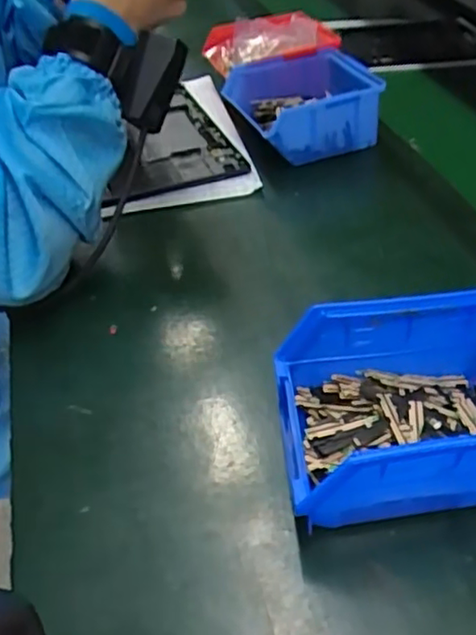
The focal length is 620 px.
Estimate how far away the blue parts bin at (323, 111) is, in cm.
65.3
